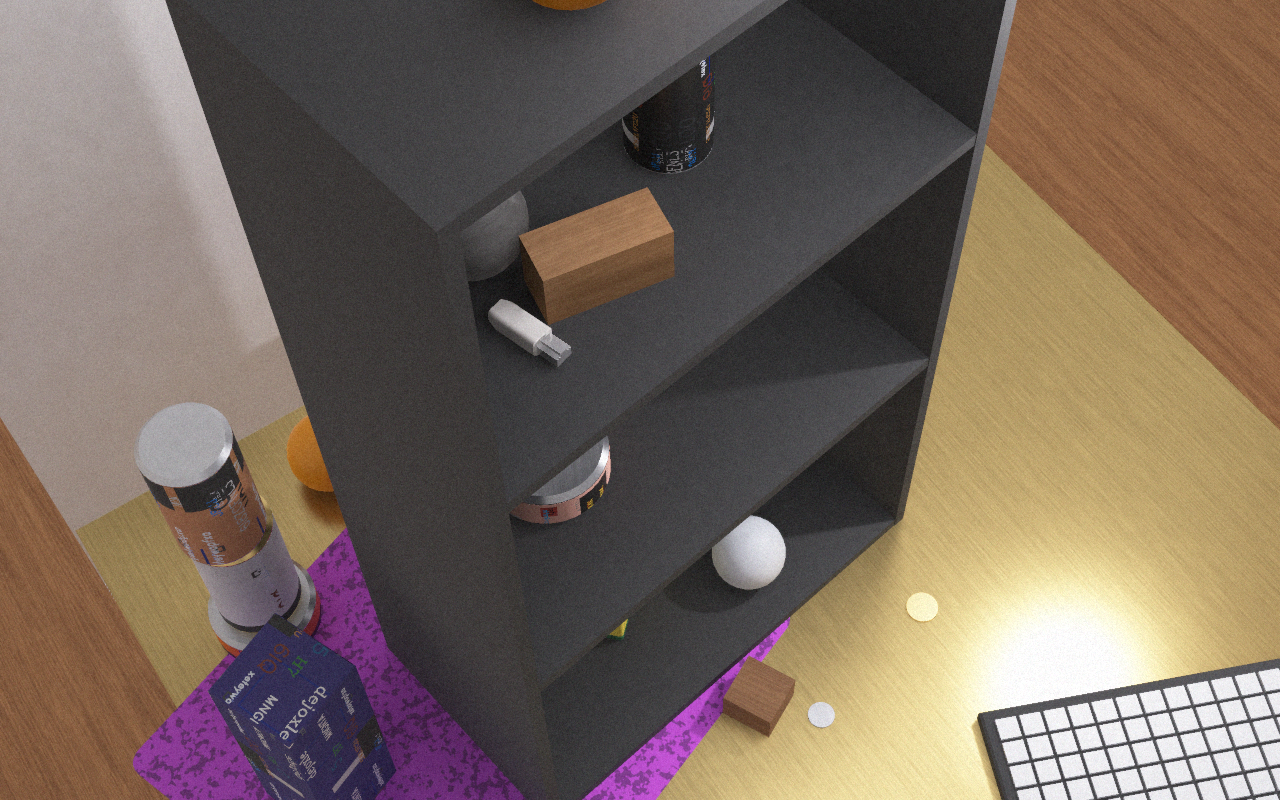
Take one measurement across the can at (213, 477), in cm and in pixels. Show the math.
Physical size ≈ 6.4 cm
Opposite edges: (158, 505), (245, 462)
Apparent size = √((245 - 158)² + (505 - 462)²) = 97 px
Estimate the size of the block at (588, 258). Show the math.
Physical size ≈ 8.4 cm
Opposite edges: (526, 283), (671, 227)
Apparent size = √((671 - 526)² + (283 - 227)²) = 155 px
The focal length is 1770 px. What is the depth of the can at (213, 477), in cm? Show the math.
Depth = focal length × physical size / apparent size = 1770 × 6.4 / 97 = 116.8 cm
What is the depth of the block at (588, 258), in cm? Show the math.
Depth = focal length × physical size / apparent size = 1770 × 8.4 / 155 = 95.9 cm
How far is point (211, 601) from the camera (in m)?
1.39
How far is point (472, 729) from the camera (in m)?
1.33
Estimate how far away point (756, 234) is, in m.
1.00
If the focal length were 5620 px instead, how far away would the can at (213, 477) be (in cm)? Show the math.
Depth = focal length × physical size / apparent size = 5620 × 6.4 / 97 = 370.8 cm
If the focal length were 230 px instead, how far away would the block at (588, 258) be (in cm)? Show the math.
Depth = focal length × physical size / apparent size = 230 × 8.4 / 155 = 12.5 cm
